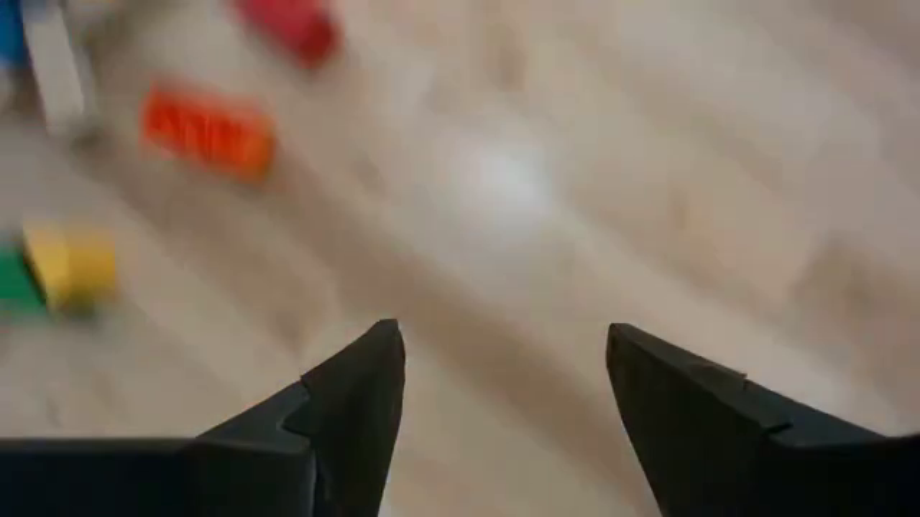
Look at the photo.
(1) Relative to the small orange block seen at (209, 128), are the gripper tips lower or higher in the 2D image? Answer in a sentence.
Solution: In the 2D image, the gripper tips appear lower than the small orange block seen at (209, 128).
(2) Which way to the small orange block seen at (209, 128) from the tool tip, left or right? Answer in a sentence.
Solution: To line up with the small orange block seen at (209, 128), the gripper must shift left.
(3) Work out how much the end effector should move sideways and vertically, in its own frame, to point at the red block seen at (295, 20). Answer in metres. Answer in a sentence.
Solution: Move the gripper 0.100 m to the left and 0.088 m up.
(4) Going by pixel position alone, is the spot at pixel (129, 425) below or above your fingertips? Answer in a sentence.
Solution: In the image, the spot at pixel (129, 425) is below the fingertips.
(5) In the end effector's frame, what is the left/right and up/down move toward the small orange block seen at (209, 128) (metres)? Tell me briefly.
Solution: You'd move 0.151 m to the left and 0.035 m up.
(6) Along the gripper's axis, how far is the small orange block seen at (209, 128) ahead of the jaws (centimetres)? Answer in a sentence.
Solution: Ignoring sideways offset, the small orange block seen at (209, 128) is ahead of the fingertips along the gripper's pointing direction by 16.5 cm.
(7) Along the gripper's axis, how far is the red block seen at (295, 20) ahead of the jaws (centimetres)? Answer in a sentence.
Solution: Ignoring sideways offset, the red block seen at (295, 20) is ahead of the fingertips along the gripper's pointing direction by 17.3 cm.
